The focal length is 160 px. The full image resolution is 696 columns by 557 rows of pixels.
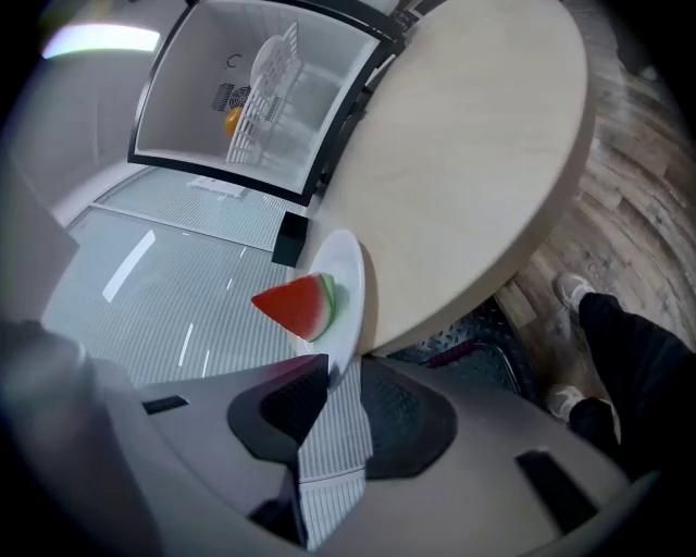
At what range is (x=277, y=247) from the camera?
16.60 inches

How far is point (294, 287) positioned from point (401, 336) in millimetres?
87

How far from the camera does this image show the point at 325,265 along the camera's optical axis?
0.570 ft

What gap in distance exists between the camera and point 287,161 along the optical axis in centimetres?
39.4

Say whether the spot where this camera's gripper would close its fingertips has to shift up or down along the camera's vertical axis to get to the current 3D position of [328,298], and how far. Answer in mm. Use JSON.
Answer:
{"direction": "up", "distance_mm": 34}

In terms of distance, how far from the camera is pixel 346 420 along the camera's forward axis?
539mm

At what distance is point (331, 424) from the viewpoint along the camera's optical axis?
513mm

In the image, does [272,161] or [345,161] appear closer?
[345,161]

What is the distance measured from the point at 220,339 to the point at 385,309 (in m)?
0.73

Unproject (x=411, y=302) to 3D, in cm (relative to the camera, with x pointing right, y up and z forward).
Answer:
(2.8, -1.2, 7.1)

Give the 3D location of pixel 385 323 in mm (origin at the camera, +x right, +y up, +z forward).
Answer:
(23, -29, 98)

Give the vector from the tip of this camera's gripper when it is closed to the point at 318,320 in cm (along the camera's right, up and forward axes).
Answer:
(-1.9, 1.5, 3.3)

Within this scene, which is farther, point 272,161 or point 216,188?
point 216,188

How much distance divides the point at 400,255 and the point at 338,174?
264 millimetres

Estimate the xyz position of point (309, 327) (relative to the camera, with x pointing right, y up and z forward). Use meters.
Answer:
(-0.036, -0.047, 0.145)

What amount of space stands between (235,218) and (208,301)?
2.088 feet

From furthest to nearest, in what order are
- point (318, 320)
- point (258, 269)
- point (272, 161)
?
point (258, 269)
point (272, 161)
point (318, 320)

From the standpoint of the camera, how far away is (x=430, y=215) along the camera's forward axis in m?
0.07

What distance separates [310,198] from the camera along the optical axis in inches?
12.67

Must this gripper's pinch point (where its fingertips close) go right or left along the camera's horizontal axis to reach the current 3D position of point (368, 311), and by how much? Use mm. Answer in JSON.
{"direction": "right", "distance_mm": 21}

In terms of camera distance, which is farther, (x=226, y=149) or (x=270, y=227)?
(x=270, y=227)

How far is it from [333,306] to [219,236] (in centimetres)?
102.0

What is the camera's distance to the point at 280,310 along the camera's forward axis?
13.1cm

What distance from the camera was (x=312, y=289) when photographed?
13.2 centimetres

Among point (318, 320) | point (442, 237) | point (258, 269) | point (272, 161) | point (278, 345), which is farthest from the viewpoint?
point (258, 269)

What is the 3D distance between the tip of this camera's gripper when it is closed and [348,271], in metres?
0.06

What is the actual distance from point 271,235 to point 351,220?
3.348 ft
